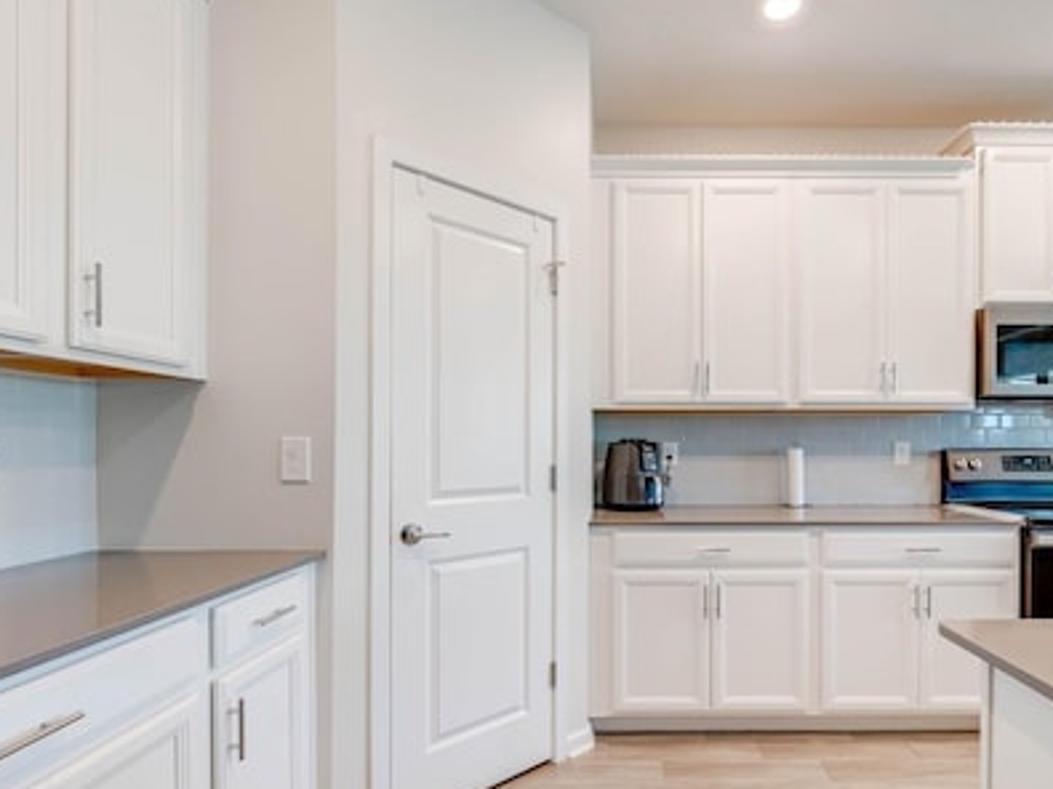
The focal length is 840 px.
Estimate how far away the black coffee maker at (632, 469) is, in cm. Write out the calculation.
Edges: (635, 437), (635, 510)
Real size: about 31.9 cm
Apparent size = 510 - 437 = 73 px
Distance = focal length * real size / apparent size = 840 * 31.9 / 73 = 367.1 cm
